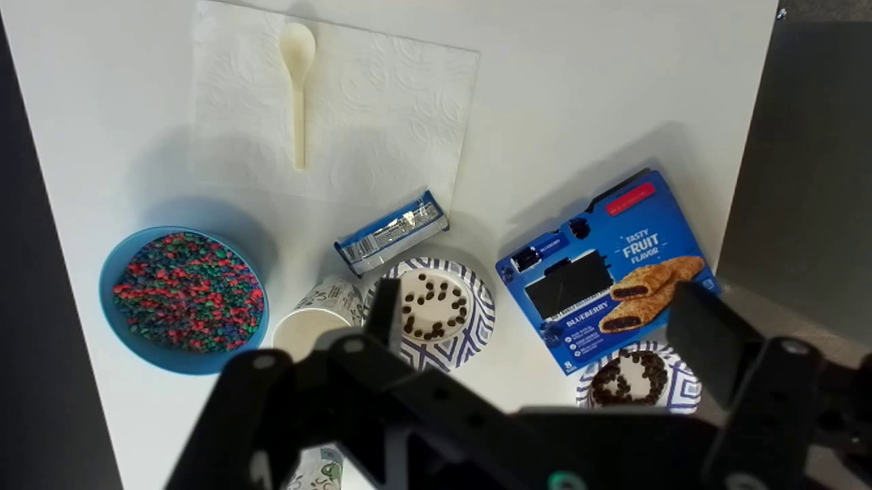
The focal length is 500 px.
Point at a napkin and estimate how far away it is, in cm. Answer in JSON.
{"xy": [388, 116], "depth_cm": 52.2}
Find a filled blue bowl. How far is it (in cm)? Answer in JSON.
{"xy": [164, 361], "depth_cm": 55.9}
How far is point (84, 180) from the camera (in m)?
0.547
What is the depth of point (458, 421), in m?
0.085
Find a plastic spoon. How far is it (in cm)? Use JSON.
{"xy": [299, 92], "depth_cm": 50.9}
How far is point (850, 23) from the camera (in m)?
0.921
